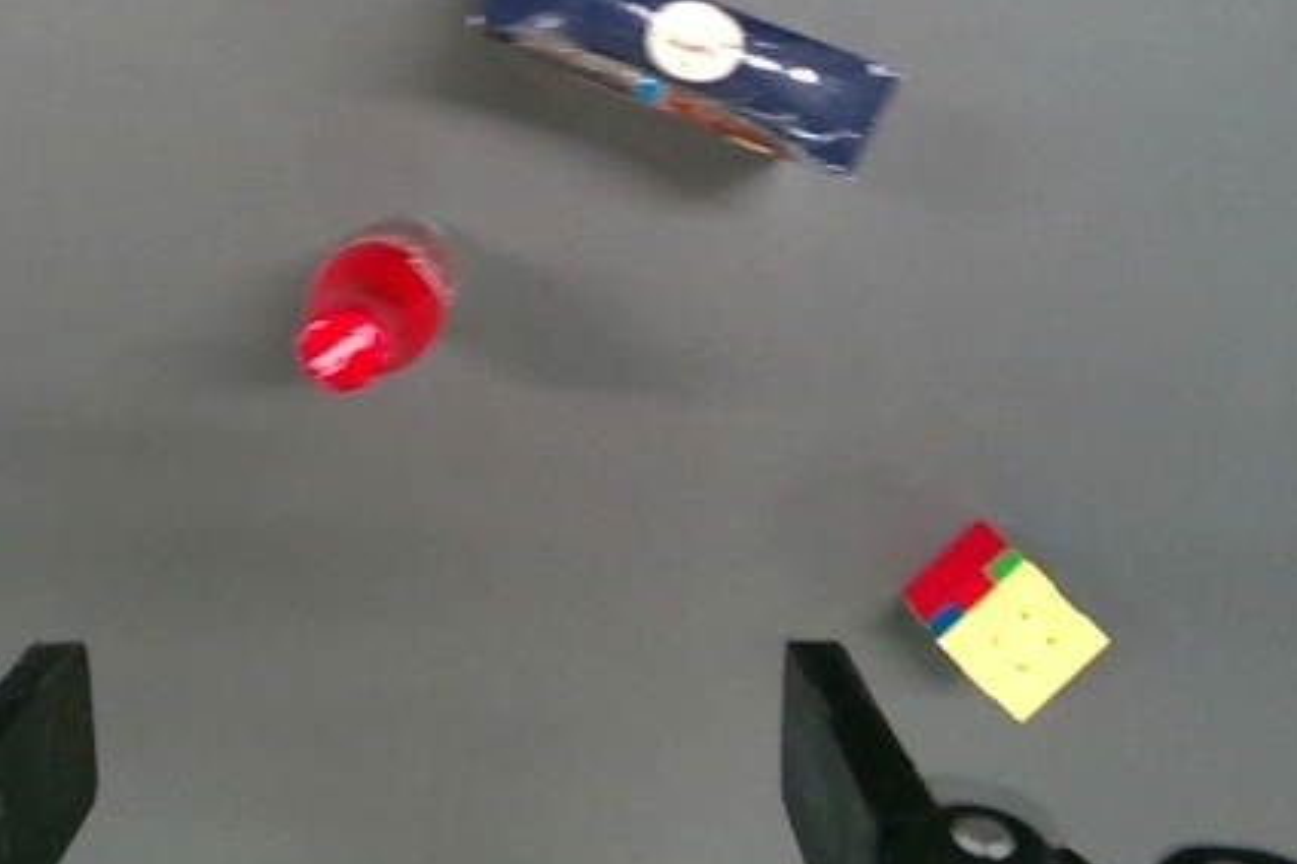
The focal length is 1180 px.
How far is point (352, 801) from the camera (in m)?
0.60
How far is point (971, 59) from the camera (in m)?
0.55
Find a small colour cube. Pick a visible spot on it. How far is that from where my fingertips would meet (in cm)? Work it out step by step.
Where the fingertips would meet: pixel (426, 664), depth ~ 15.5 cm
Small colour cube: pixel (990, 609), depth ~ 52.9 cm
Forward = object depth - fingertip depth = 52.9 - 15.5 = 37.4 cm
Right of the fingertips ~ 23.2 cm
Down from the fingertips ~ 10.5 cm
Straight-line distance = sqrt(forward**2 + right**2 + down**2) = sqrt(37.4**2 + 23.2**2 + 10.5**2) = 45.2 cm
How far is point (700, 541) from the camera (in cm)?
58.3
